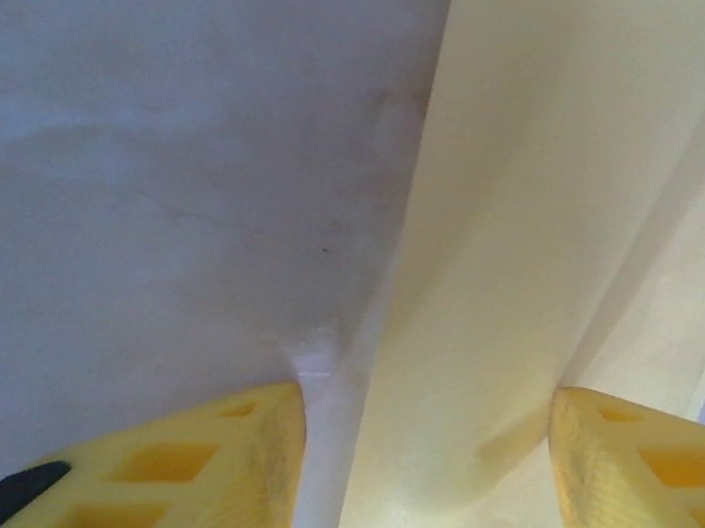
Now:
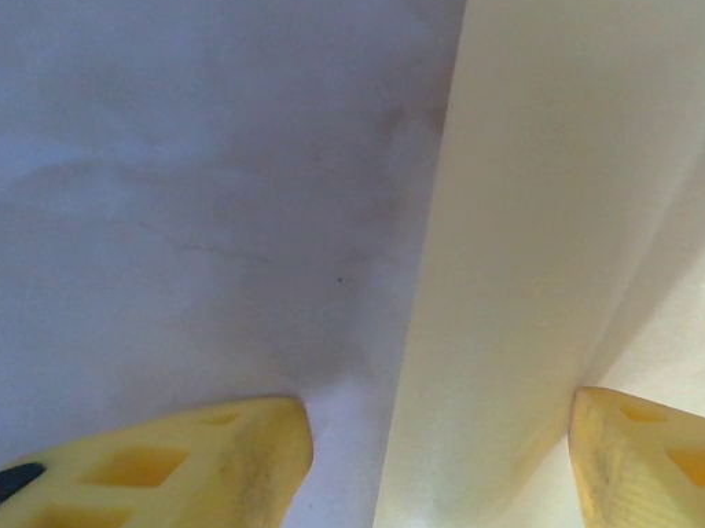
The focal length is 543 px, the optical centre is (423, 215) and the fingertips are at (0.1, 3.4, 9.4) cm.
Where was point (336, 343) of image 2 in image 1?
[320, 313]
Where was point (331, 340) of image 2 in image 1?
[316, 310]
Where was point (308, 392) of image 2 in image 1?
[294, 362]
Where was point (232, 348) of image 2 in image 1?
[223, 316]
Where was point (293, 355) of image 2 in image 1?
[281, 325]
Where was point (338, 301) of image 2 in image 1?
[323, 272]
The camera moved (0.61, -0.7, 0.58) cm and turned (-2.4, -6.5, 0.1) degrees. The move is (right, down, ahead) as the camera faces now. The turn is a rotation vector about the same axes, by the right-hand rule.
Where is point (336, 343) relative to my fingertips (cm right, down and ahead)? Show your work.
Same point in image 1: (320, 313)
Lens distortion: small
Corrected for the turn = (320, 313) rotated by (2.4, 6.5, -0.1) degrees = (383, 289)
Parallax in y = 289 − 343 = -54 px
Pixels from centre = 289 − 215 = 74 px
Depth = (focal length × move down − pixels from centre × move ahead) / parallax = (543 × (-0.7) − 74 × 0.58) / (-54) = (-380.1 − 42.92) / (-54) = -423.02 / (-54) = 7.8 cm
Right of the camera = (x − centre x) × depth / focal length = (336 − 423) × 7.8 / 543 = -1.2 cm
Down from the camera = (y − centre y) × depth / focal length = (343 − 215) × 7.8 / 543 = 1.8 cm
From the fingertips = (right, down, depth) − fingertips = (-1.2, 1.8, 7.8) − (0.1, 3.4, 9.4) = (-1.3, -1.6, -1.6) cm
Would the fingertips close on that exact spot? no
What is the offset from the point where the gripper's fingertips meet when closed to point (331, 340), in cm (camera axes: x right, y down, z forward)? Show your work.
Same point in image 1: (316, 310)
Lens distortion: small
Corrected for the turn = (316, 310) rotated by (2.4, 6.5, -0.1) degrees = (379, 286)
Parallax in y = 286 − 340 = -54 px
Pixels from centre = 286 − 215 = 71 px
Depth = (focal length × move down − pixels from centre × move ahead) / parallax = (543 × (-0.7) − 71 × 0.58) / (-54) = (-380.1 − 41.18) / (-54) = -421.28 / (-54) = 7.8 cm
Right of the camera = (x − centre x) × depth / focal length = (331 − 423) × 7.8 / 543 = -1.3 cm
Down from the camera = (y − centre y) × depth / focal length = (340 − 215) × 7.8 / 543 = 1.8 cm
From the fingertips = (right, down, depth) − fingertips = (-1.3, 1.8, 7.8) − (0.1, 3.4, 9.4) = (-1.4, -1.6, -1.6) cm
Would the fingertips close on that exact spot? no
